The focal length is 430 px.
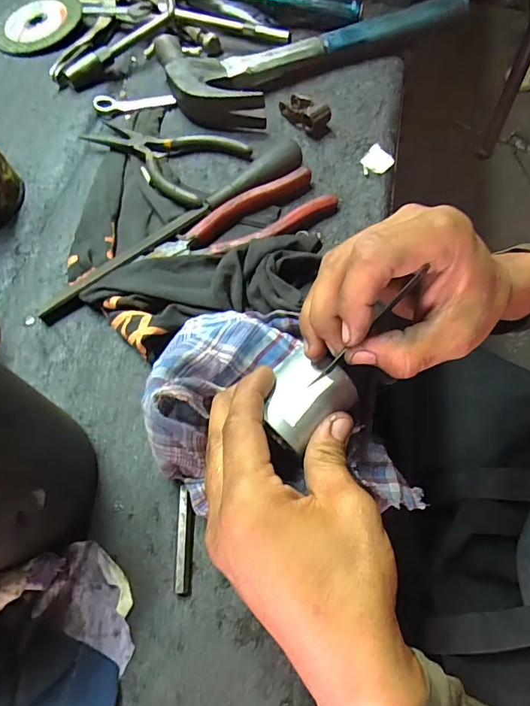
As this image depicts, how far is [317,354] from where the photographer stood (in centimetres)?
24.3

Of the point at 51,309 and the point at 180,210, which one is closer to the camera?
the point at 51,309

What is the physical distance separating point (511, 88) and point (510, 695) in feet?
2.460

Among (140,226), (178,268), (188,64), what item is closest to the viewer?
(178,268)

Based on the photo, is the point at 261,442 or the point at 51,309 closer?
the point at 261,442

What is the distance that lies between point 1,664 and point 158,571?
0.281 ft

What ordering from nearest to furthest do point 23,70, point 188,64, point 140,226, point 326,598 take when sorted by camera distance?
point 326,598 < point 140,226 < point 188,64 < point 23,70

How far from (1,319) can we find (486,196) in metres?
1.697

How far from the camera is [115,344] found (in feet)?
1.097

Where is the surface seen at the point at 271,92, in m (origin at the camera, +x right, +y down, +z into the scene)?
(0.010, -0.262, 0.452)

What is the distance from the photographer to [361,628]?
0.170 m

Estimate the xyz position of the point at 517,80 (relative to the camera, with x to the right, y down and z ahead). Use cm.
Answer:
(36.6, -39.1, 60.4)

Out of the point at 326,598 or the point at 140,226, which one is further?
the point at 140,226

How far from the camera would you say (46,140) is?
443 millimetres

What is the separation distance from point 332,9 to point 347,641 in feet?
1.915

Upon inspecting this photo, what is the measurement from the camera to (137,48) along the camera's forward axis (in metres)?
0.500

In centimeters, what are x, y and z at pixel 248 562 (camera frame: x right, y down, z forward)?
(-0.6, 9.2, 18.6)

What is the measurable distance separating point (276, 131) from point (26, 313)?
274 mm

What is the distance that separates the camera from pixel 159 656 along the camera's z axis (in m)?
0.242

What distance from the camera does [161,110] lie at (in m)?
0.457

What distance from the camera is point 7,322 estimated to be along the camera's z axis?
345mm

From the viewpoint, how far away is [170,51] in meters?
0.449

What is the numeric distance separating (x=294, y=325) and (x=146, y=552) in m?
0.174
